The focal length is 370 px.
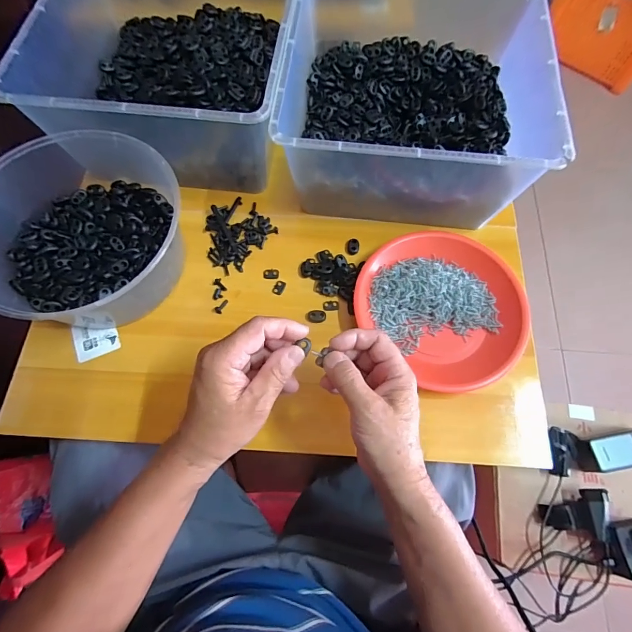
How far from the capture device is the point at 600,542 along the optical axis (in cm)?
57.4

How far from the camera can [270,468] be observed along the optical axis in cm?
93.4

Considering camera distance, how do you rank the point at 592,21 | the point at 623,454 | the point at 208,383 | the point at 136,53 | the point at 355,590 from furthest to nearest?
1. the point at 592,21
2. the point at 623,454
3. the point at 136,53
4. the point at 355,590
5. the point at 208,383

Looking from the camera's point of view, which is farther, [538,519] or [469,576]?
[538,519]

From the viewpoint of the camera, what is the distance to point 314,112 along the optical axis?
517mm

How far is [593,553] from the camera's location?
58.4 cm

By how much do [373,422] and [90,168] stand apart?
51.7 cm

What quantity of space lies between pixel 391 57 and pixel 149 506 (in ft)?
1.998

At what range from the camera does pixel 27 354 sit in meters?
0.430

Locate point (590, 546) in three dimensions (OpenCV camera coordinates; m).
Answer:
(0.434, 0.364, 0.589)

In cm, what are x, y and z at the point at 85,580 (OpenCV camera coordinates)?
(-16.7, 19.1, 27.0)

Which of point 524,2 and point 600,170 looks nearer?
point 524,2

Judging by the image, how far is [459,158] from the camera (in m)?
0.364

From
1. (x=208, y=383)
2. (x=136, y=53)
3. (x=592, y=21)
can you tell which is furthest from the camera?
(x=592, y=21)

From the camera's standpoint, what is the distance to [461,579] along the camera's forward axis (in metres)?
0.286

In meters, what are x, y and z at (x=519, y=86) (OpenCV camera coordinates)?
(0.255, -0.288, 0.467)

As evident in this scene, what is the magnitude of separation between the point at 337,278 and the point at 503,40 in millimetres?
408

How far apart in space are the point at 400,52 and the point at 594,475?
747 mm

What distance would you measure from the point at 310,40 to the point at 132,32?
27.0 cm

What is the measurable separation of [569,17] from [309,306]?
151.1 centimetres

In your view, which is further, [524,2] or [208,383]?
[524,2]

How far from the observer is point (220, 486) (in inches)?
18.95

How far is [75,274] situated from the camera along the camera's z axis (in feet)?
1.389
